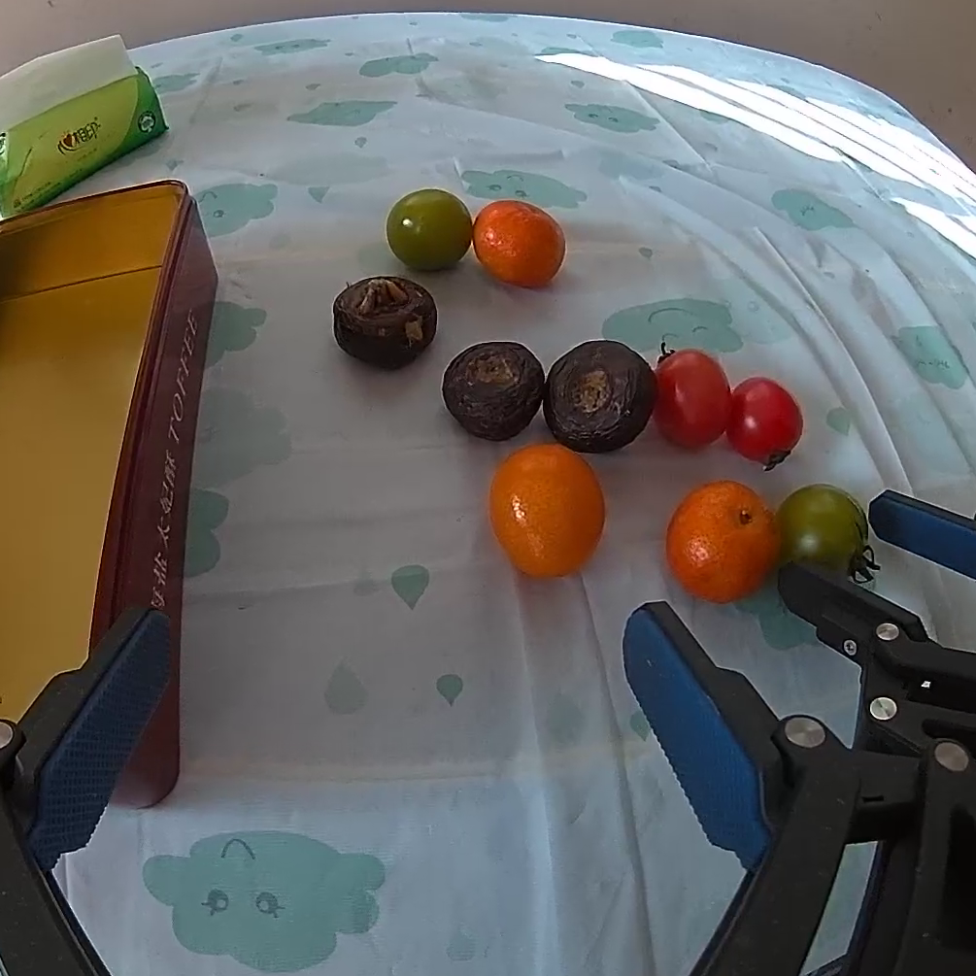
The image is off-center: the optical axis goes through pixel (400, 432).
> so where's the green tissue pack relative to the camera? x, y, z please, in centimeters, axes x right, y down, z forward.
(-20.6, -21.3, 29.8)
